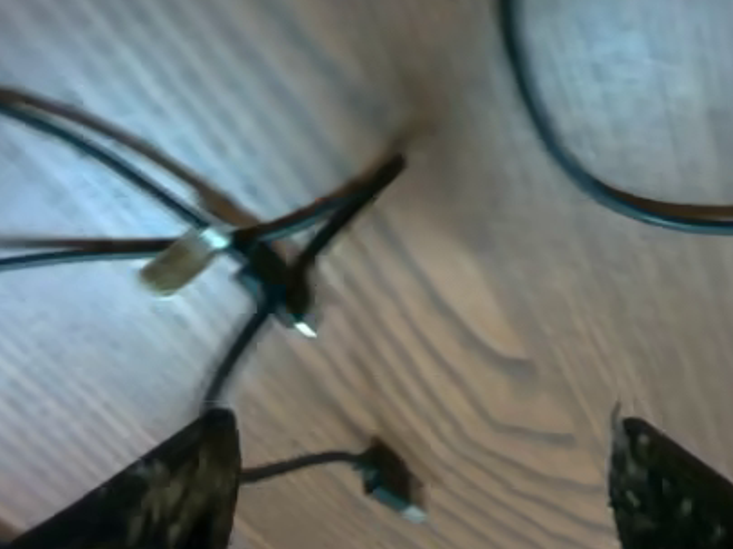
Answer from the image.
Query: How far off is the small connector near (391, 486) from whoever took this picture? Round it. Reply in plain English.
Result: Depth: 8 inches.
